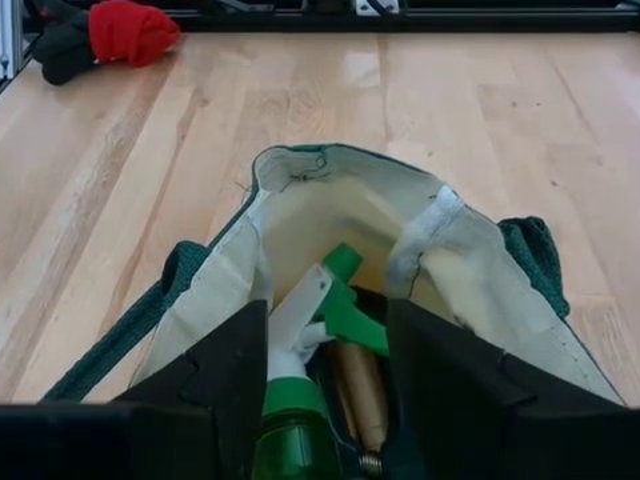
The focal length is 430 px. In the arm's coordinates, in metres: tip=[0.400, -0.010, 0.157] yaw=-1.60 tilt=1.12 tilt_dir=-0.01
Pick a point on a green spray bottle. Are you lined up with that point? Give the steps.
Green spray bottle: pixel (303, 399)
Going straight down, the gripper lands at: (321, 420)
Gap right in the image: about -0.007 m
Gap up in the image: about 0.009 m
Image right, in the arm's axes = (cos(yaw), sin(yaw)) = (cos(-1.60), sin(-1.60)) = (-0.029, -1.000)
Image up, in the arm's axes = (-sin(yaw), cos(yaw)) = (1.000, -0.029)
Move = gap right * image right + gap up * image up = -0.007 * (-0.029, -1.000) + 0.009 * (1.000, -0.029) = (0.009, 0.007) m
Target = tip + move = (0.400, -0.010) + (0.009, 0.007) = (0.409, -0.003) m
Length of the move = sqrt(0.009^2 + 0.007^2) = 0.011 m
Lined up (within 0.02 m)? 0.011 < 0.02, so yes
